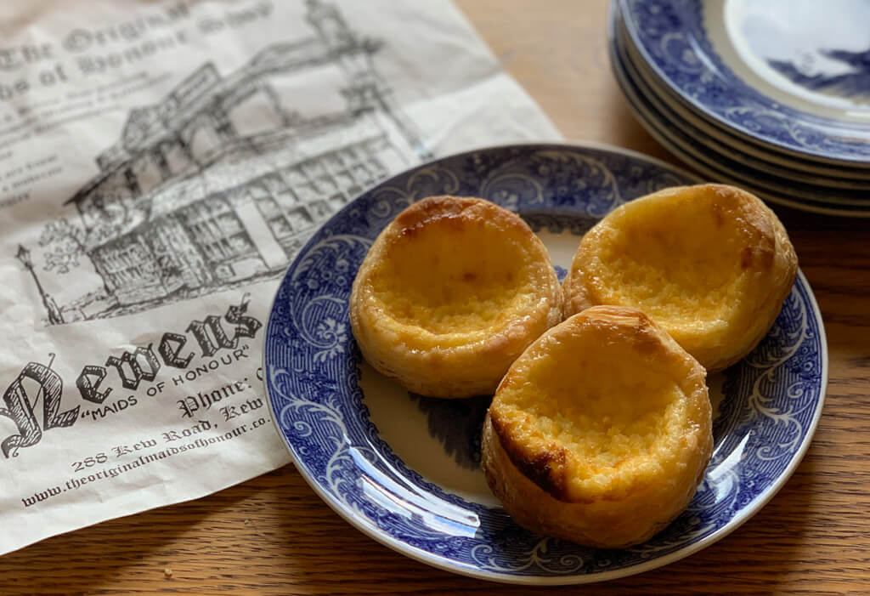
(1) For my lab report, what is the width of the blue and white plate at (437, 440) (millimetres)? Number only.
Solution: 180
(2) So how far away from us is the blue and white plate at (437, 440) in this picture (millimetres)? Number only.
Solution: 401
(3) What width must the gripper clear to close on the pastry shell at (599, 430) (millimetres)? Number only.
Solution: 69
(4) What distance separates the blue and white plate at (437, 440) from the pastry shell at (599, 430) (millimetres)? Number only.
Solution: 57
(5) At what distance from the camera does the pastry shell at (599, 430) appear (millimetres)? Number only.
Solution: 370
